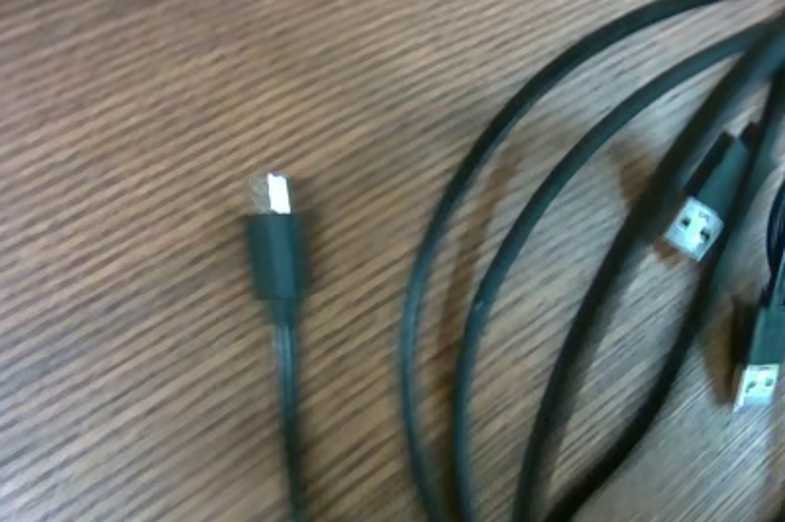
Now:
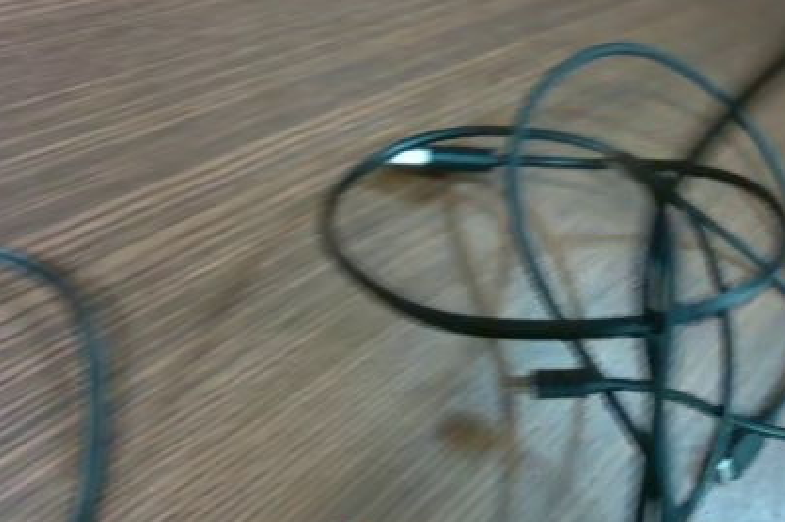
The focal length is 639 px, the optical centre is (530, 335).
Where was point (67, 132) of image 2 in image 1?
out of view
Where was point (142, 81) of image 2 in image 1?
out of view
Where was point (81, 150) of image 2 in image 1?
out of view
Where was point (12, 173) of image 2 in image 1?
out of view
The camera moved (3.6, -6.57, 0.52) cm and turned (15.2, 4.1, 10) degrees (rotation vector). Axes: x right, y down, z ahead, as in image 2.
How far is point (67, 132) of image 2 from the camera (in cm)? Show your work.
Match in image 1: out of view, so can't triangulate
Estimated depth ≈ 16.1 cm
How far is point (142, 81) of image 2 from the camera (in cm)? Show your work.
Match in image 1: out of view, so can't triangulate
Estimated depth ≈ 17.6 cm
